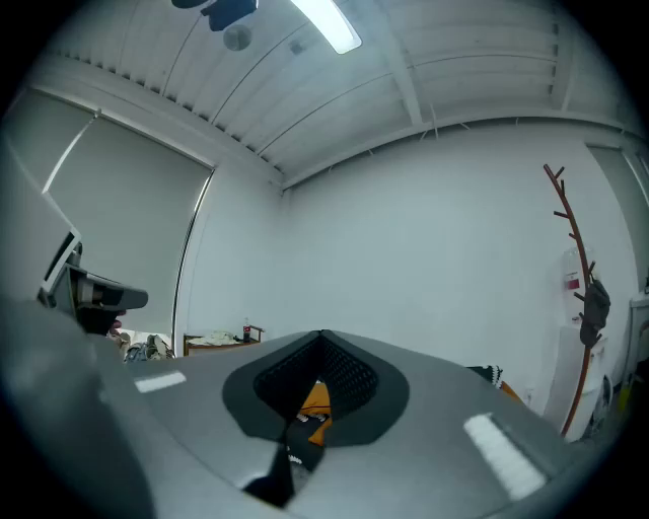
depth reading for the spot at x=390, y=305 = 110 cm
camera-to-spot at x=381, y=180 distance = 142 cm
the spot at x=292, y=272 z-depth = 181 cm
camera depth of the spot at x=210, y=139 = 125 cm
